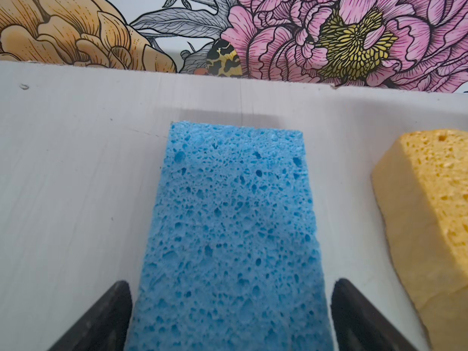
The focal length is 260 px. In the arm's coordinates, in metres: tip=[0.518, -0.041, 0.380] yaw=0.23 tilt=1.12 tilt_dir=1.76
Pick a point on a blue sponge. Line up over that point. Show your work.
Blue sponge: at (233, 246)
Spot straight below the gripper: (230, 300)
Gap right in the picture ≈ 0.001 m
Gap up in the picture ≈ 0.019 m
Picture right, in the arm's axes = (cos(yaw), sin(yaw)) = (cos(0.23), sin(0.23)) = (0.974, 0.228)
Picture up, in the arm's axes = (-sin(yaw), cos(yaw)) = (-0.228, 0.974)
Move = gap right × picture right + gap up × picture up = 0.001 × (0.974, 0.228) + 0.019 × (-0.228, 0.974) = (-0.003, 0.019) m
Target = tip + move = (0.518, -0.041) + (-0.003, 0.019) = (0.515, -0.022) m
Distance to move = √((-0.003)² + 0.019²) = 0.019 m
Lined up before the move (within 0.02 m)? 0.019 < 0.02, so yes
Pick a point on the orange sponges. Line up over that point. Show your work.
Orange sponges: at (461, 246)
Spot straight below the gripper: (230, 300)
Gap right in the picture ≈ 0.087 m
Gap up in the picture ≈ 0.015 m
Picture right, in the arm's axes = (cos(yaw), sin(yaw)) = (cos(0.23), sin(0.23)) = (0.974, 0.228)
Picture up, in the arm's axes = (-sin(yaw), cos(yaw)) = (-0.228, 0.974)
Move = gap right × picture right + gap up × picture up = 0.087 × (0.974, 0.228) + 0.015 × (-0.228, 0.974) = (0.081, 0.034) m
Target = tip + move = (0.518, -0.041) + (0.081, 0.034) = (0.599, -0.007) m
Distance to move = √(0.081² + 0.034²) = 0.088 m
Lined up before the move (within 0.02 m)? 0.088 ≥ 0.02, so no
